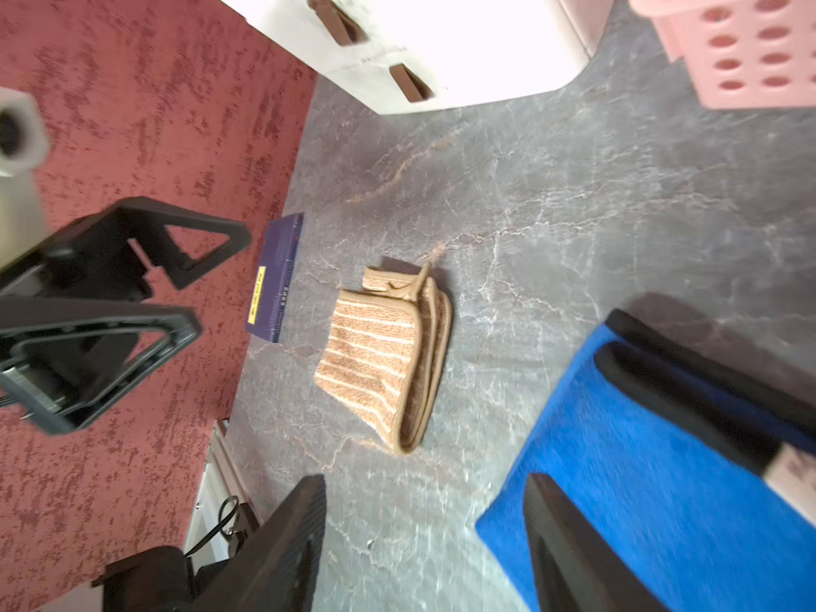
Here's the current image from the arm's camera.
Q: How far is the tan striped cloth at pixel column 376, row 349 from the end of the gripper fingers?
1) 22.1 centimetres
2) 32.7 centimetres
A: 1)
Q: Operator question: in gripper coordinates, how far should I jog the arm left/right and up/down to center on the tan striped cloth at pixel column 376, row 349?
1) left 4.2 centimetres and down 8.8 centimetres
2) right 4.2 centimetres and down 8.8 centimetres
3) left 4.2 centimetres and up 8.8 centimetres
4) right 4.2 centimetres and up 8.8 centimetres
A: 1)
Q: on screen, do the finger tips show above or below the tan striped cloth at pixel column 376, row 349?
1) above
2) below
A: 2)
